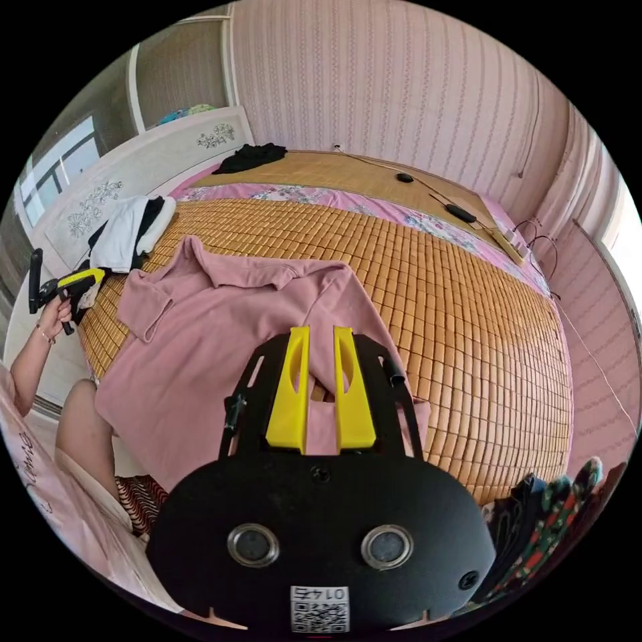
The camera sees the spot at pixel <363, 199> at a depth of 64.9 centimetres.
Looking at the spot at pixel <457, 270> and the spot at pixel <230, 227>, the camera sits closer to the spot at pixel <457, 270>.
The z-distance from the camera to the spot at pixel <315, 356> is 30.2 centimetres.
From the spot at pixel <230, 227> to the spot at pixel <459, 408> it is 81.0 centimetres.
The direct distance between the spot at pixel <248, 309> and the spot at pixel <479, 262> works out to 72.6 centimetres.
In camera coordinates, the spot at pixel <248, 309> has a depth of 36.9 centimetres.
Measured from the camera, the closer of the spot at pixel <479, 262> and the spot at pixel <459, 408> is the spot at pixel <459, 408>.
